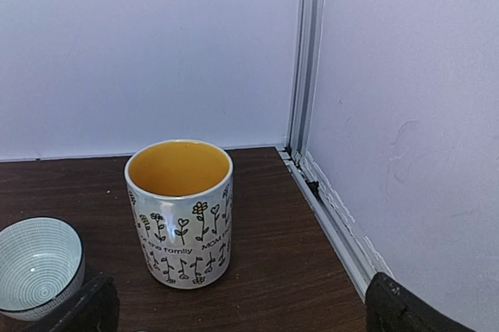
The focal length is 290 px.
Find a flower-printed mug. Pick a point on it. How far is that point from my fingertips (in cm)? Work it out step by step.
Where the fingertips would meet: at (240, 296), depth ≈ 9.2 cm
Flower-printed mug: at (180, 209), depth ≈ 20.1 cm
Forward = object depth - fingertip depth = 20.1 - 9.2 = 10.9 cm
Right of the fingertips ≈ -4.1 cm
Down from the fingertips ≈ -0.5 cm
Straight-line distance = sqrt(forward^2 + right^2 + down^2) = sqrt(10.9^2 + (-4.1)^2 + (-0.5)^2) = 11.7 cm
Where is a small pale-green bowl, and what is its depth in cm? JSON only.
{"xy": [28, 266], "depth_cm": 22.5}
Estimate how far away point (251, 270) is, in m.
0.279
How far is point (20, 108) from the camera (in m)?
0.421
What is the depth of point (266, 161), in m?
0.471
